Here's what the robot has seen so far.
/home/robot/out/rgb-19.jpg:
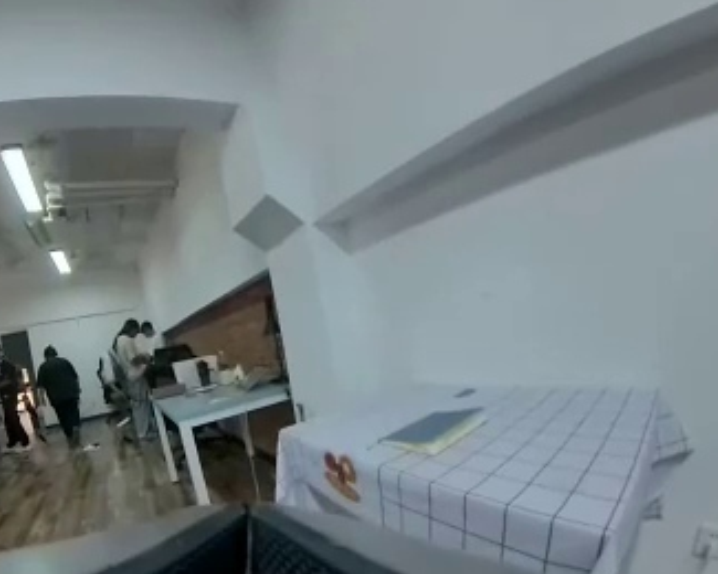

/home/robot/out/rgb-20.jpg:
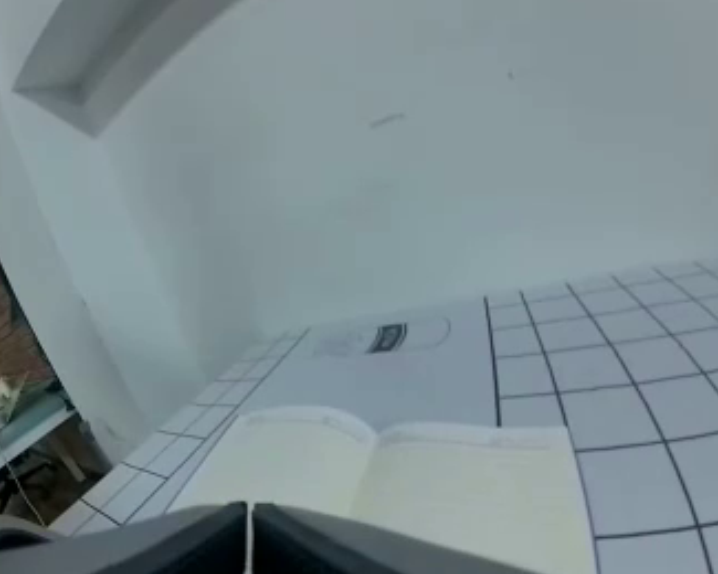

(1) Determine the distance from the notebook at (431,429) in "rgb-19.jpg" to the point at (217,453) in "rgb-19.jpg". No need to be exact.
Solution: 2.7 metres
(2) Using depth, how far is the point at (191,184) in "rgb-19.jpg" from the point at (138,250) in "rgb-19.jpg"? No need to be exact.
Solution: 3.2 metres
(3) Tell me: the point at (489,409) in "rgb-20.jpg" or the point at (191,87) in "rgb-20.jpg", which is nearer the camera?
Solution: the point at (489,409) in "rgb-20.jpg"
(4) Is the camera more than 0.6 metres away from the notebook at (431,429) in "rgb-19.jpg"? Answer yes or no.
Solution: yes
